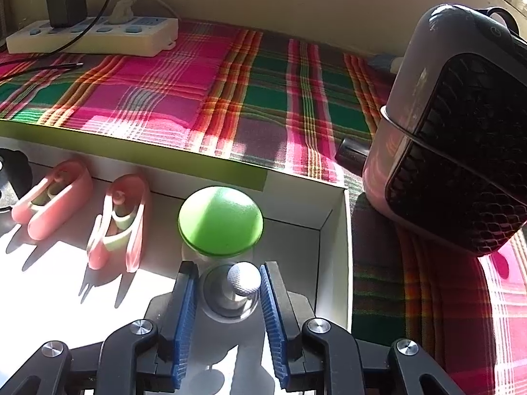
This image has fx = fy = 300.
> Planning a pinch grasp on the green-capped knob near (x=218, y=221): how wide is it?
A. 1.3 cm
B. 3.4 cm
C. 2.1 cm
B
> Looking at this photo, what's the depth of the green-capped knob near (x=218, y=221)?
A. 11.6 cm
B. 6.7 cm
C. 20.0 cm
A
